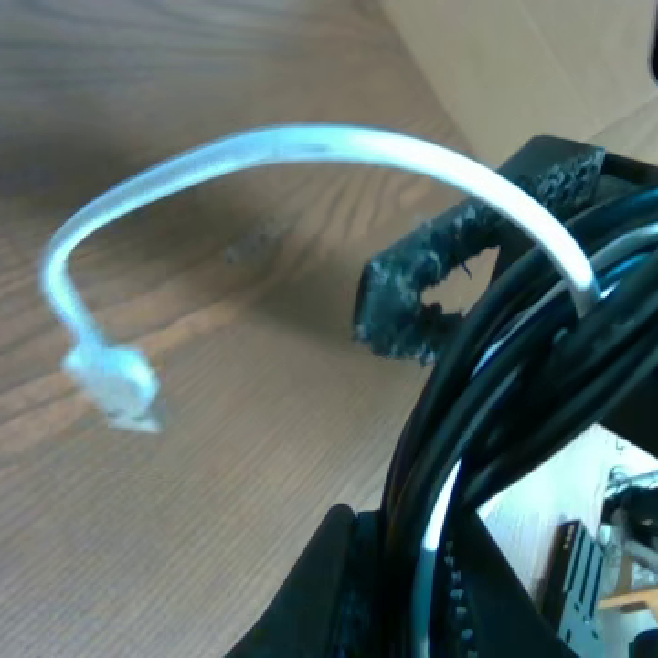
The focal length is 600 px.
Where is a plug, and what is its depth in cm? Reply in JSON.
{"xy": [110, 368], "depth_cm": 33.3}
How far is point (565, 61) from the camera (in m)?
0.79
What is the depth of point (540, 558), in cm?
60.8
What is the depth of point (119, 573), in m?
0.31
